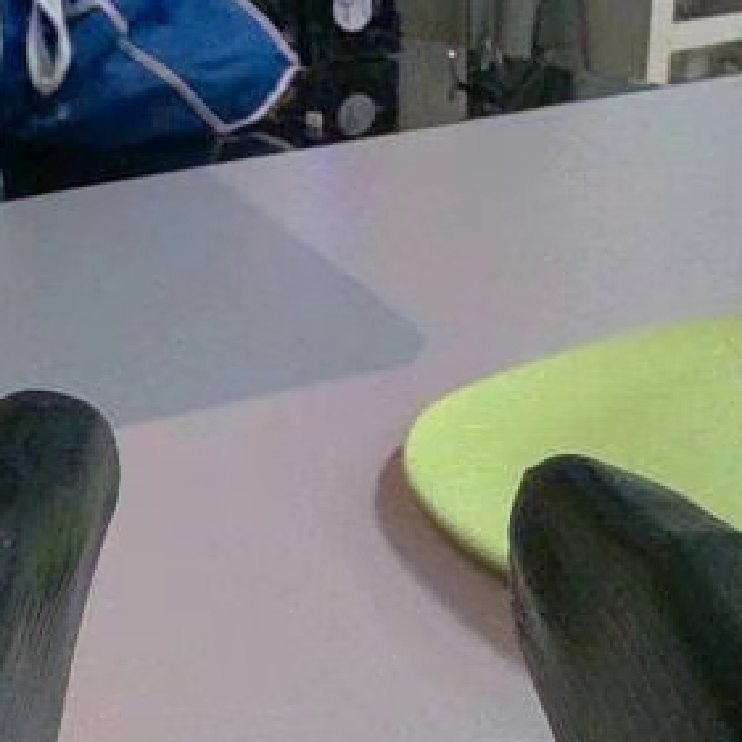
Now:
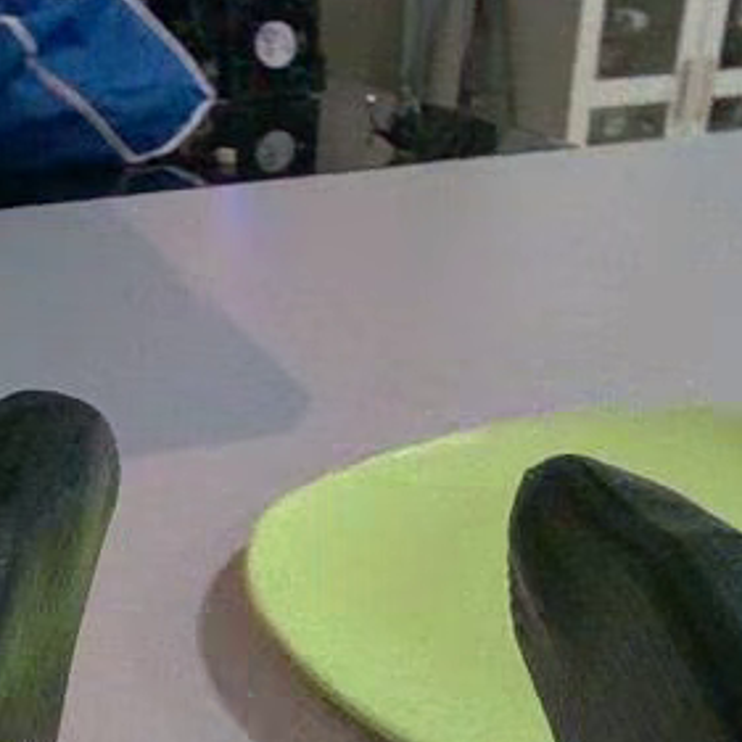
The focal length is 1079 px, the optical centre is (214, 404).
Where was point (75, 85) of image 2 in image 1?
[165, 61]
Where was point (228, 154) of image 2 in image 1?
[315, 118]
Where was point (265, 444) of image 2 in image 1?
[385, 378]
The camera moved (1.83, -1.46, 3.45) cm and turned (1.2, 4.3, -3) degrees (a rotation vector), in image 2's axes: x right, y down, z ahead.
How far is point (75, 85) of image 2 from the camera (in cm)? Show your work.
In image 1: (165, 61)
Lens distortion: small
Corrected for the turn = (165, 61) rotated by (-1.2, -4.3, 3) degrees = (102, 80)
Parallax in x = 102 - 75 = 27 px
Pixels from centre = 102 - 214 = -112 px
Depth = (focal length · move right - pixels from centre · move ahead) / parallax = (1079 · 1.83 - (-112) · 3.45) / 27 = (1974.57 - (-386.4)) / 27 = 2360.97 / 27 = 87.4 cm
